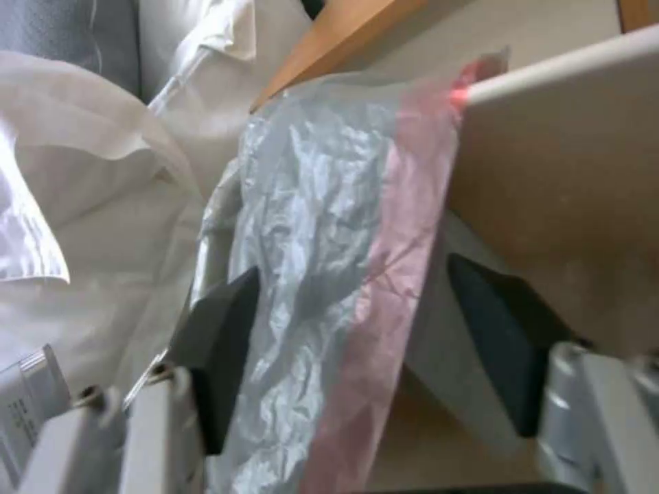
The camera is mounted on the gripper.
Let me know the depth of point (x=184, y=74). I'd estimate 19.4 inches.
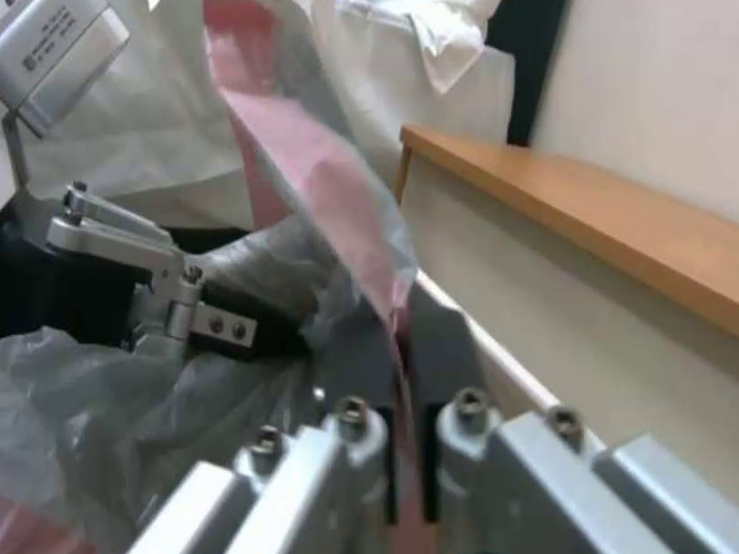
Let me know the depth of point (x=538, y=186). I'd estimate 14.6 inches.
